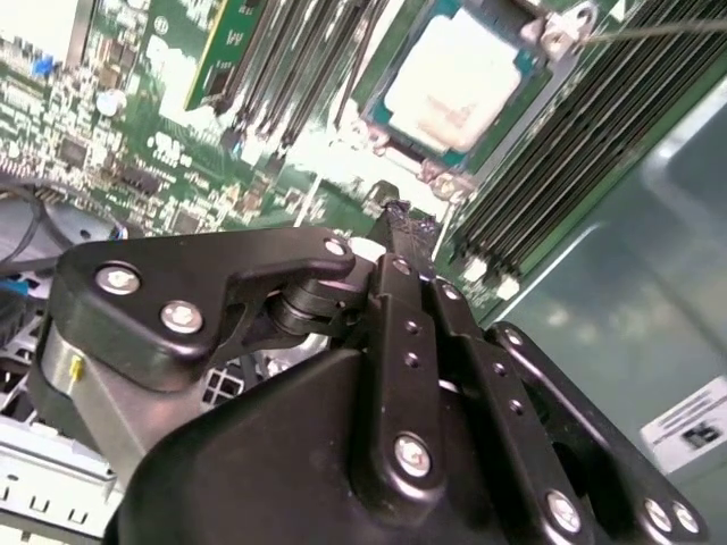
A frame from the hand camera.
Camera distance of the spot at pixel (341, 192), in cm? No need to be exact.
21
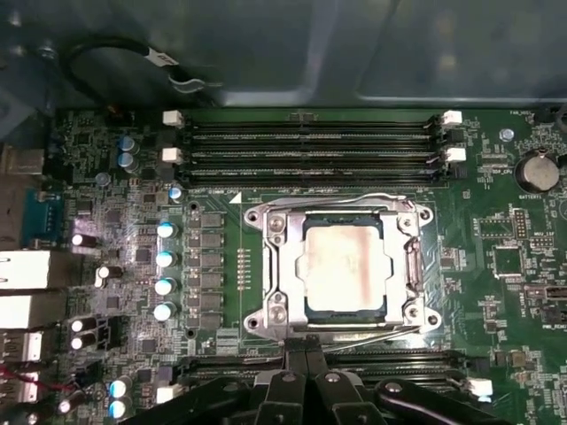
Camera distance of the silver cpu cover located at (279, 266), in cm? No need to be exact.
18
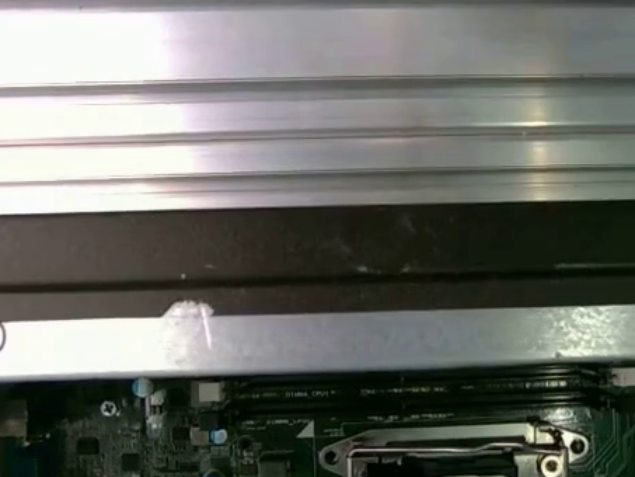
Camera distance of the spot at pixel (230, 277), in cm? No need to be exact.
6
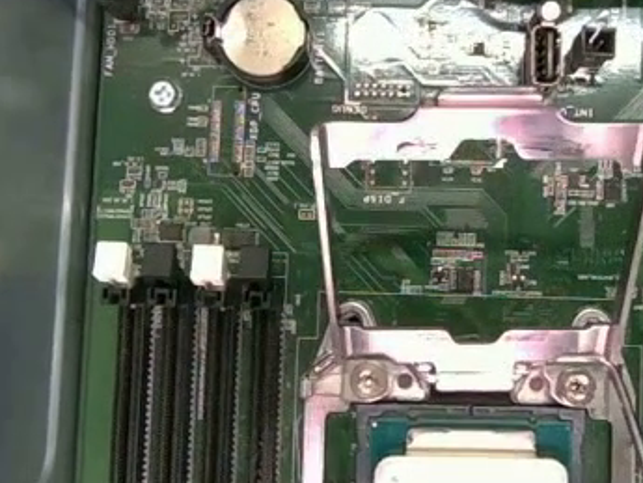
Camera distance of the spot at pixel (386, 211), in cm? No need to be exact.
17
